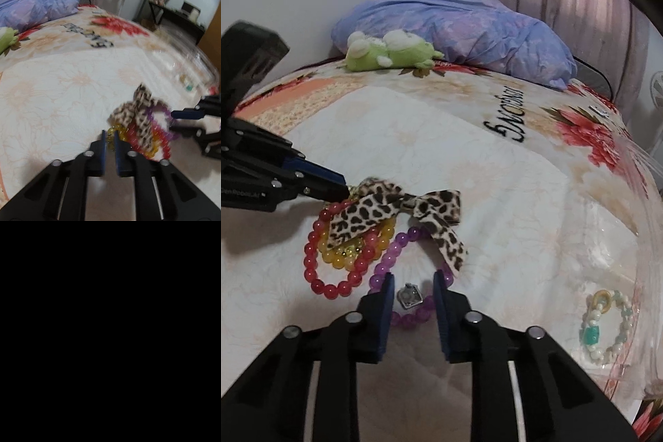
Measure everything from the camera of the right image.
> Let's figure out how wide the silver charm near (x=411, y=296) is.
1.5cm
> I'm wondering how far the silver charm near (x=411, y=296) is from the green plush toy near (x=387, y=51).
50.3cm
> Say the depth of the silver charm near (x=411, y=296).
12.7cm
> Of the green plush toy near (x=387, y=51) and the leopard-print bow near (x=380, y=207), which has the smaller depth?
the leopard-print bow
